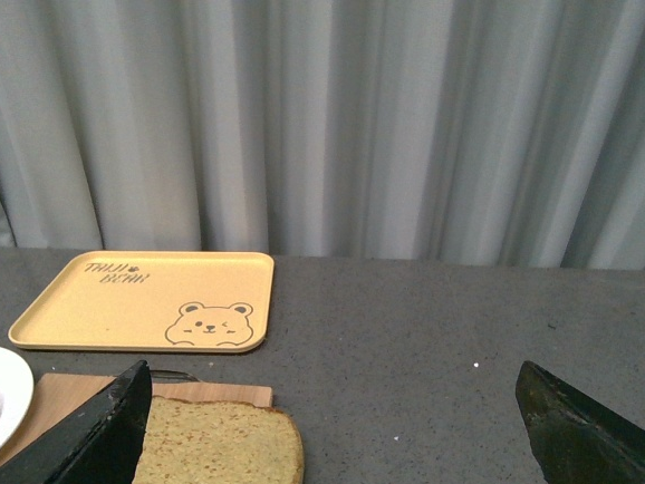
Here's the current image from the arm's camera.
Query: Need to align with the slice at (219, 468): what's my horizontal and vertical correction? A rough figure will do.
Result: left 6cm, down 24cm
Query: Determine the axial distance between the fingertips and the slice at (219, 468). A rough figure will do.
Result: 15cm
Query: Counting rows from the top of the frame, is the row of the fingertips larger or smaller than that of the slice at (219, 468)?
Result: smaller
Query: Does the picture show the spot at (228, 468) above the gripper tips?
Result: no
